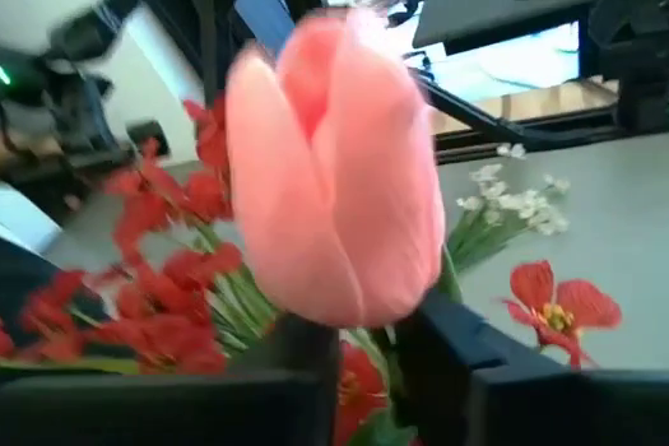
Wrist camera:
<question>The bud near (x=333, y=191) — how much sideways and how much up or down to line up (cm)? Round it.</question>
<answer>left by 1 centimeter, then up by 3 centimeters</answer>
